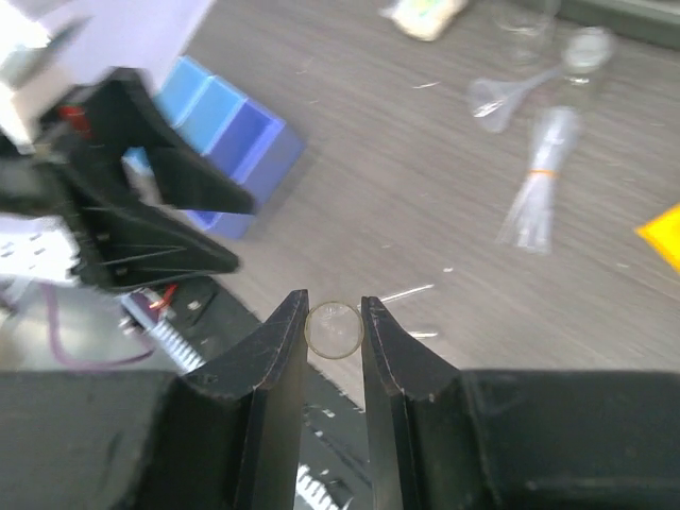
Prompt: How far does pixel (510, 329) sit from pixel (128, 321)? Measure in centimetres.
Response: about 54.6 centimetres

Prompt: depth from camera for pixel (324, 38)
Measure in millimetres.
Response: about 603 millimetres

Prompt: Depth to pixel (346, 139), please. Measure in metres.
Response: about 0.559 metres

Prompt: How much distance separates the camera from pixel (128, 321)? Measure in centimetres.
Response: about 63.7 centimetres

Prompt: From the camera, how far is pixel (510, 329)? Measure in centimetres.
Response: about 44.3 centimetres

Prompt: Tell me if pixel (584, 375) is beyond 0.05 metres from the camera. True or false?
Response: false

